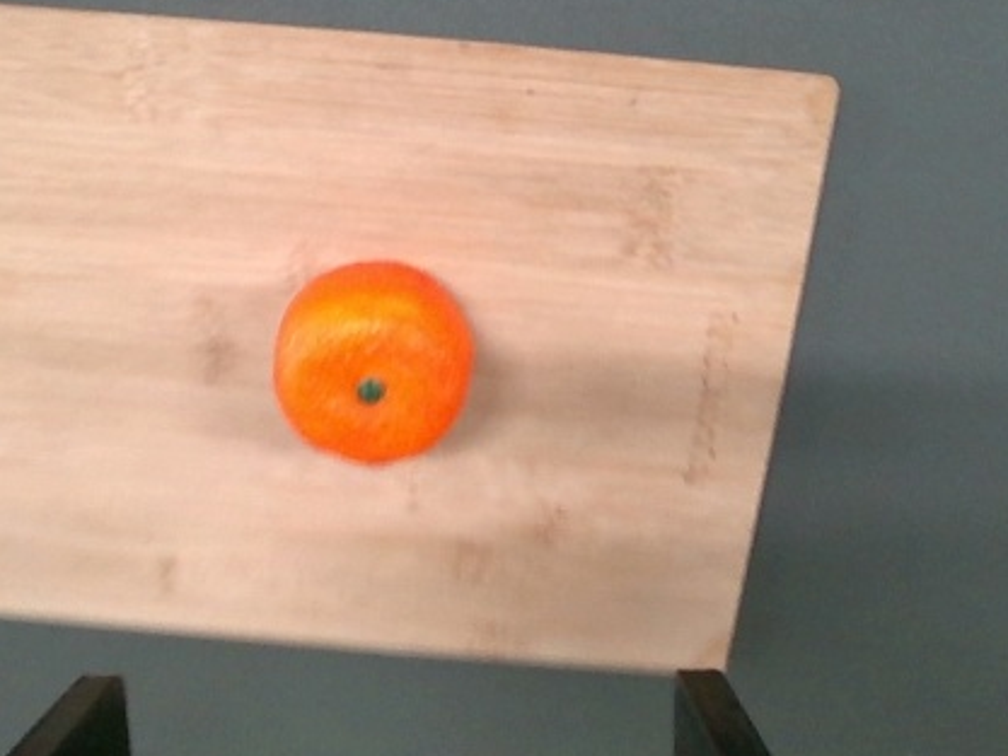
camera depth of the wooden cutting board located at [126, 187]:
0.333 metres
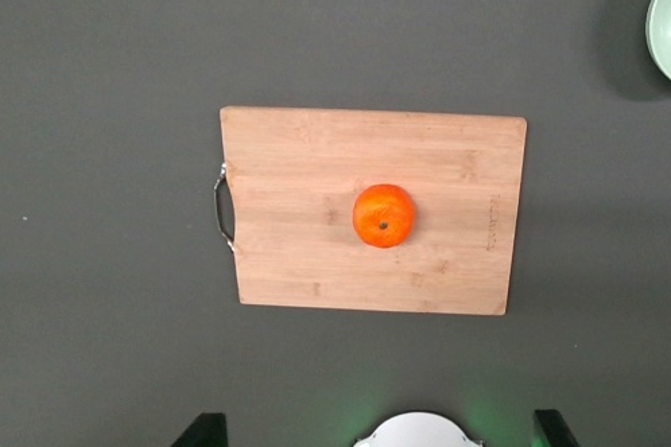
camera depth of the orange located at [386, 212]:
0.547 metres
